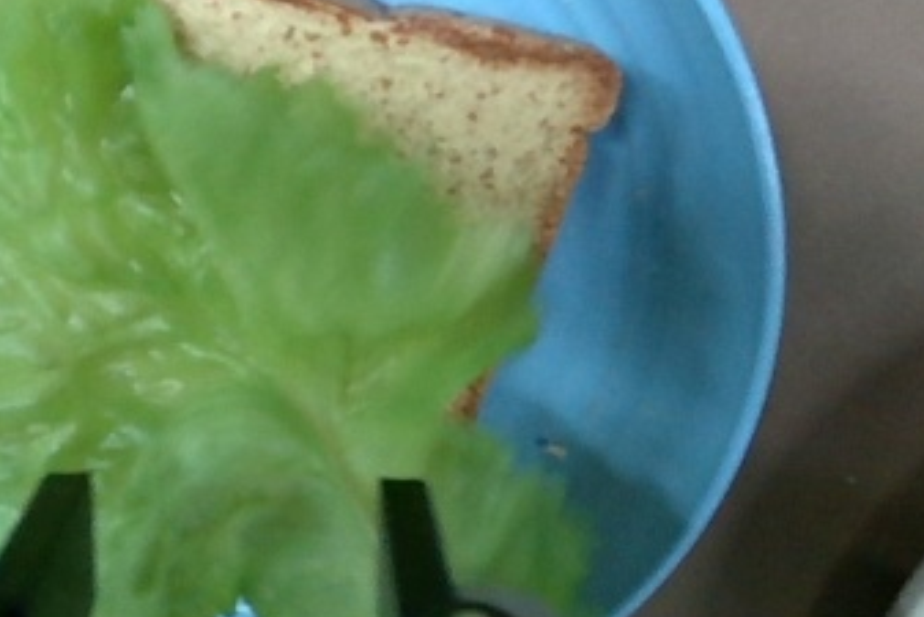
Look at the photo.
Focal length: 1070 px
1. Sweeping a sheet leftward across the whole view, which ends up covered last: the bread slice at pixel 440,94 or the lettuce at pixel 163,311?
The lettuce.
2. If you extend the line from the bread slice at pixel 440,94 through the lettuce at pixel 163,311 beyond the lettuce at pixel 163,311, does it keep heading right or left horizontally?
Left.
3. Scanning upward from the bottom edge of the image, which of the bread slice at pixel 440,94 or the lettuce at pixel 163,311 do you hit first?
The lettuce.
